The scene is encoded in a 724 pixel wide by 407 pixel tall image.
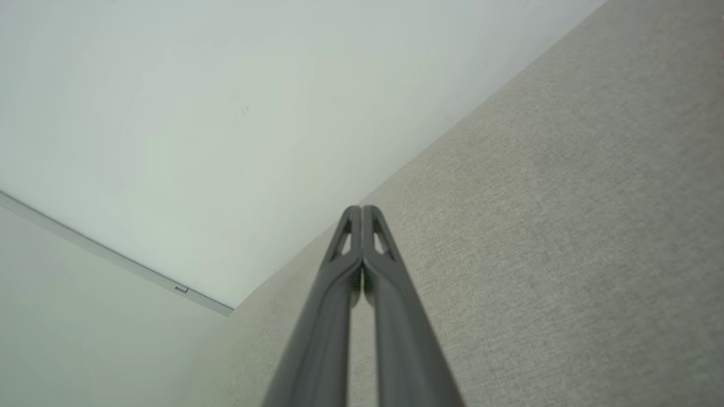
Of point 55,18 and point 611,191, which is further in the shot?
point 55,18

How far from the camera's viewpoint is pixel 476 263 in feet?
0.810

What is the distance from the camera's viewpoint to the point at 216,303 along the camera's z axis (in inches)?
40.38

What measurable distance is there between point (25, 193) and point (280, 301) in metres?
0.852

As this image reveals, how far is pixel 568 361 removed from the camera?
166 mm

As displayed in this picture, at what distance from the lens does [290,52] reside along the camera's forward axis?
53.9 cm

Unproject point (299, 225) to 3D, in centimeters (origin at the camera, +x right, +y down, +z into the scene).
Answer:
(-15.9, 5.4, 77.8)

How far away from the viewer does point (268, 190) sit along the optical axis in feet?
2.364

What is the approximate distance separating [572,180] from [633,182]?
0.038 metres

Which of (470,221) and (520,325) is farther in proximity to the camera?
(470,221)

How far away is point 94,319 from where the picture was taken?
81.1cm

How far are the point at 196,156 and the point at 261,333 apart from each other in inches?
16.69

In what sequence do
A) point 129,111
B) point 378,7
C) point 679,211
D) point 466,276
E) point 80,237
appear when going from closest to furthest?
point 679,211 < point 466,276 < point 378,7 < point 129,111 < point 80,237

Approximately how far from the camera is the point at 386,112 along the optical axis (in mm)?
592

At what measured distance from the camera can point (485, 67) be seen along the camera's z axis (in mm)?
533

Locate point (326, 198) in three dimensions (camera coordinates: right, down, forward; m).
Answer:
(-0.084, -0.013, 0.721)

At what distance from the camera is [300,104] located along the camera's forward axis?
593mm

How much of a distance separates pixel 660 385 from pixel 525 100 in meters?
0.283

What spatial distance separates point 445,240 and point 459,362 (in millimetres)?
109

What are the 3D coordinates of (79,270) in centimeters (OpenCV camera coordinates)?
(-81.1, 19.3, 84.0)

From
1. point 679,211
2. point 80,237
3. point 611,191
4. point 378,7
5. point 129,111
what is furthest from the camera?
point 80,237

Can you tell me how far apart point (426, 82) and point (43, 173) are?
0.971m

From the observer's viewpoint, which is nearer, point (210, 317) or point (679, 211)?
point (679, 211)
